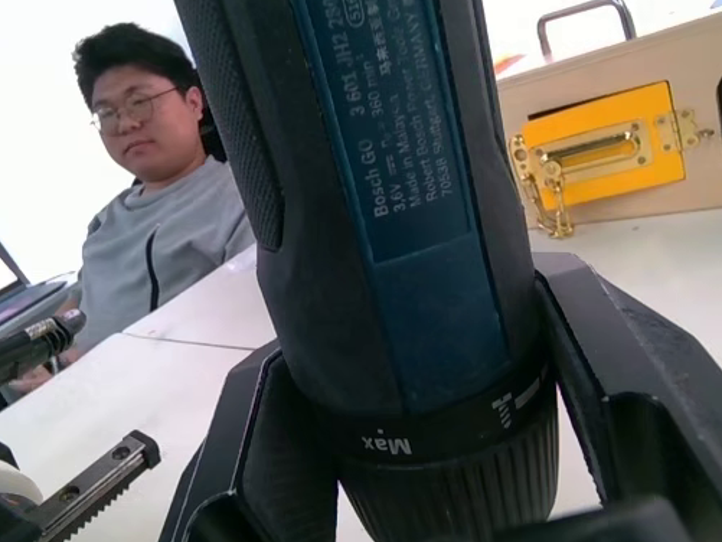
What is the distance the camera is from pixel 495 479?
0.073m

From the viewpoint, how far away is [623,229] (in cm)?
41.0

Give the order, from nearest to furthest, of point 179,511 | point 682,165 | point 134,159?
point 179,511, point 682,165, point 134,159

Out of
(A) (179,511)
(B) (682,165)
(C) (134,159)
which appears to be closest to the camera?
(A) (179,511)

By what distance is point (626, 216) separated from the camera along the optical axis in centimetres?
41.8

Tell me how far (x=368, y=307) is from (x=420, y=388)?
0.012 metres

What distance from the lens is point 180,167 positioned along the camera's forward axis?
100.5 centimetres

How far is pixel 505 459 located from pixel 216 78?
0.190 feet

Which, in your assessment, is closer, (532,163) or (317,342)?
(317,342)

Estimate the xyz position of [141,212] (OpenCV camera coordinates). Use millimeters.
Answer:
(-377, -100, 983)

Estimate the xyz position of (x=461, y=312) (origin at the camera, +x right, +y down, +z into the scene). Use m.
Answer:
(0.012, 0.005, 0.065)

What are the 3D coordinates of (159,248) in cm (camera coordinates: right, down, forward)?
(-33.5, -3.7, 94.6)

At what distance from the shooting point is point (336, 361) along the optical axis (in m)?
0.067

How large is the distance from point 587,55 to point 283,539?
0.393 m

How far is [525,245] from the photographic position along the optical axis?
0.230 feet

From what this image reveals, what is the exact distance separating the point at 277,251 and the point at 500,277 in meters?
0.027

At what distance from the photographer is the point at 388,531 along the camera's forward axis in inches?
3.14

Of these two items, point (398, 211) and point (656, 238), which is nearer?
point (398, 211)

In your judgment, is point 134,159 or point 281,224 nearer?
point 281,224

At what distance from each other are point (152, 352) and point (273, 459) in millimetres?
560

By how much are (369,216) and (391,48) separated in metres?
0.017

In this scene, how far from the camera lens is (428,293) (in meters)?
0.063

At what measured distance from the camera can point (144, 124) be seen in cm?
95.8
